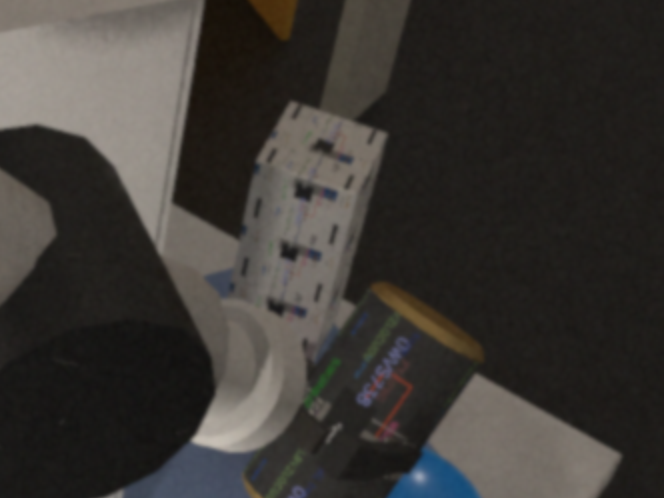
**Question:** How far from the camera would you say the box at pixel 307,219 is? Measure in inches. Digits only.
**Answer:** 43.2

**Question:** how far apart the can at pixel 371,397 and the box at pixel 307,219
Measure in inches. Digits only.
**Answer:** 13.3

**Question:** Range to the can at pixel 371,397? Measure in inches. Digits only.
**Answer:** 30.5

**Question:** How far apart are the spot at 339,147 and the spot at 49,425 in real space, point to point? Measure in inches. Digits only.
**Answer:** 22.5

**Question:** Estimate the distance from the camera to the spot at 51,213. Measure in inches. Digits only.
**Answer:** 22.4

